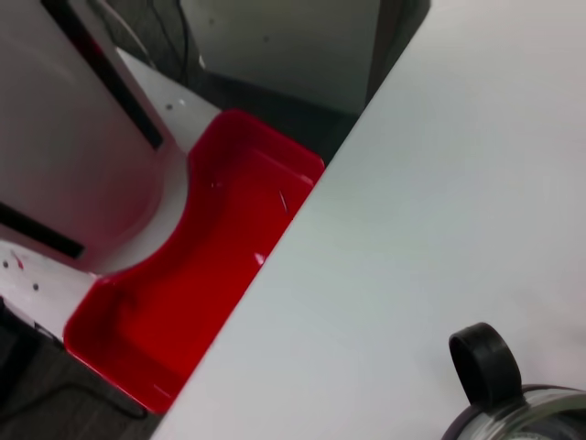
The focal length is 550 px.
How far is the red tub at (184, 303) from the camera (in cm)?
68.1
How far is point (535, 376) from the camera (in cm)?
22.3
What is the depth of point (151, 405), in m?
0.661
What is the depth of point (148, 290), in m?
0.743
